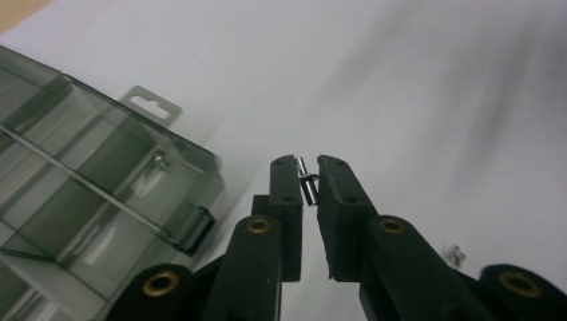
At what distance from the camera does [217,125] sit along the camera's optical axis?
221 mm

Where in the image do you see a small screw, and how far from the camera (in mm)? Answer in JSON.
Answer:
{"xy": [158, 161], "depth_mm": 205}

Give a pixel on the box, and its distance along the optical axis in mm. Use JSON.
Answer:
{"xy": [87, 174], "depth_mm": 166}

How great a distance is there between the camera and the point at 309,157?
0.681 ft

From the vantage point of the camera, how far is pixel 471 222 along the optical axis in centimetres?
18.5

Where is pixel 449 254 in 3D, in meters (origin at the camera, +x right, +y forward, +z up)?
(0.102, 0.176, -0.057)

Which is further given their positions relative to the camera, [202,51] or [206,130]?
[202,51]

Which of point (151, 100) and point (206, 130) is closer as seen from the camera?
point (151, 100)

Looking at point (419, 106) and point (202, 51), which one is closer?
point (419, 106)

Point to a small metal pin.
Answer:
(308, 189)

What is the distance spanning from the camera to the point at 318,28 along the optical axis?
10.52 inches

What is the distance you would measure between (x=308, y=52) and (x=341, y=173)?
195mm

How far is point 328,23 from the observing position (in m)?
0.270

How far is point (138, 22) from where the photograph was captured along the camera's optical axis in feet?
0.900

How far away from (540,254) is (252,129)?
0.203 meters

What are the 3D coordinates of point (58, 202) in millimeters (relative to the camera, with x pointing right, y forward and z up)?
(-124, 158, -23)

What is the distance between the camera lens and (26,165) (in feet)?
0.669

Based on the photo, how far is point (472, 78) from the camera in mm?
238

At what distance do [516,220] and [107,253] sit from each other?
260mm

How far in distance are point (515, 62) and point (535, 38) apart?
0.040m

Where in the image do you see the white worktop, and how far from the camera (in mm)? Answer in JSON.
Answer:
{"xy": [415, 100], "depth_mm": 228}
